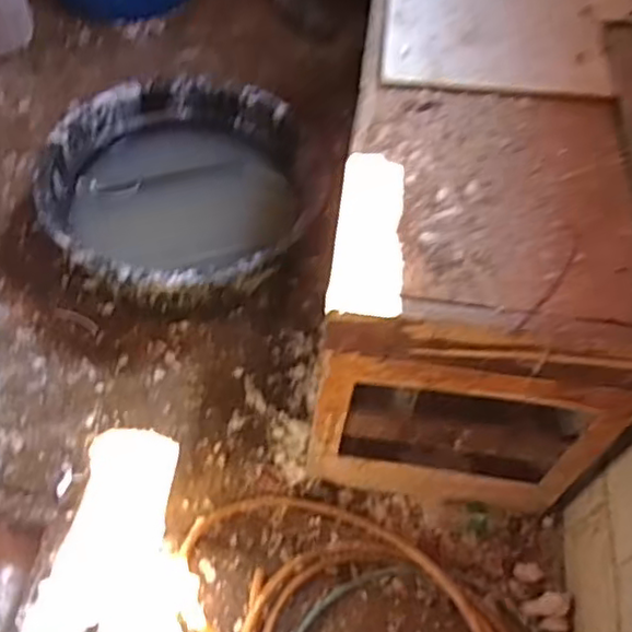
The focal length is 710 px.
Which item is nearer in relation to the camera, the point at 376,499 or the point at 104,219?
the point at 376,499

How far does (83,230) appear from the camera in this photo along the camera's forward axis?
1.890m

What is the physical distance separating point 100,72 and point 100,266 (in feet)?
3.826

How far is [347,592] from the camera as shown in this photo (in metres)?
1.436

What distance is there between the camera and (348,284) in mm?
1088

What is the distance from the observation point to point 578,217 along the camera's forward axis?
121.7cm

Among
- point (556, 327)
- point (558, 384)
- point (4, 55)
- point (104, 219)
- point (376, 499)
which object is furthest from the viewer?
point (4, 55)

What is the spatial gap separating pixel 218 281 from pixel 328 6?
58.69 inches

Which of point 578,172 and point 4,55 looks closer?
point 578,172

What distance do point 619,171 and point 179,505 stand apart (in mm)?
1042

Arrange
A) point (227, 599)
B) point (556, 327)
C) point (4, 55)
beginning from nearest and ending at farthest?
point (556, 327) → point (227, 599) → point (4, 55)

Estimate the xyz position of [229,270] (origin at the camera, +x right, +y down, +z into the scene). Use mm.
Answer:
(-197, -97, 1583)

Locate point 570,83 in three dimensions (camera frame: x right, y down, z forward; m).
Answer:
(0.442, -0.404, 1.405)

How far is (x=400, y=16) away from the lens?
1476 millimetres

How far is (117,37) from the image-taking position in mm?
2515

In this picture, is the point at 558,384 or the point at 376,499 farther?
the point at 376,499

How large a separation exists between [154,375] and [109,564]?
48.0cm

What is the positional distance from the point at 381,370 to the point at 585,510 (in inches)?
25.22

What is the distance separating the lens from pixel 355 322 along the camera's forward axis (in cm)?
108.3

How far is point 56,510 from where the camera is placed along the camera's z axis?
3.622ft

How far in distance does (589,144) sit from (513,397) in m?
0.454

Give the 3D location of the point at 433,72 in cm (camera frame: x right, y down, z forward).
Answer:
(19.9, -42.3, 136.8)

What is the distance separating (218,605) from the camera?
4.437ft
